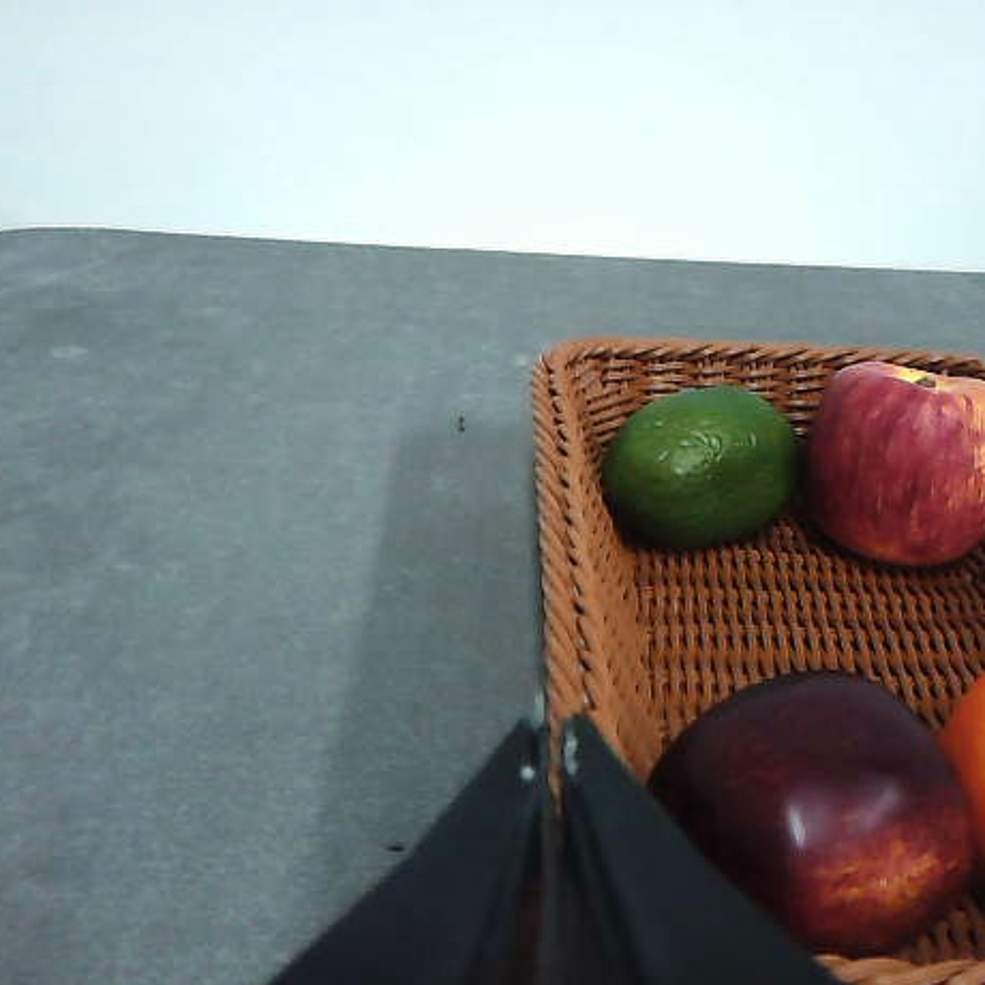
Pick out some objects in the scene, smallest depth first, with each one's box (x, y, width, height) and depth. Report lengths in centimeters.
1. red apple: [649, 672, 323, 281]; 19.3 cm
2. green avocado: [602, 385, 197, 165]; 33.6 cm

